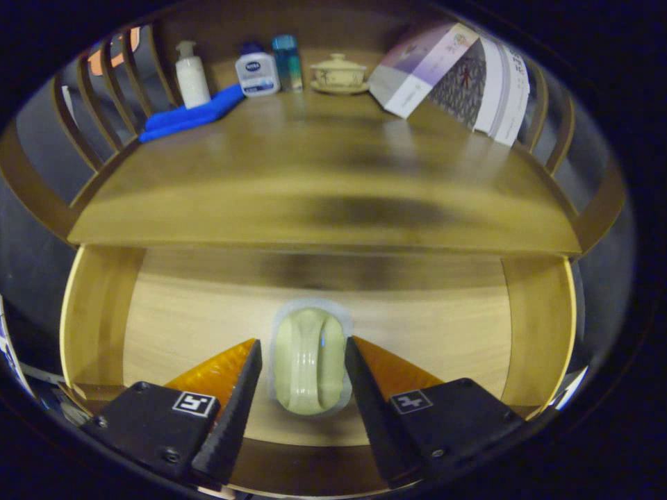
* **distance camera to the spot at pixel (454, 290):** 21.8 cm
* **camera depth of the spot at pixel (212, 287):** 21.0 cm
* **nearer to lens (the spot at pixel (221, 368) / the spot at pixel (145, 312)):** the spot at pixel (221, 368)
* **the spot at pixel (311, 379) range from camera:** 12.1 cm
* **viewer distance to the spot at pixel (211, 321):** 19.1 cm
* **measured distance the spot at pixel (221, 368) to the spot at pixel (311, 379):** 6.1 cm
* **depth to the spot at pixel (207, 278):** 21.4 cm
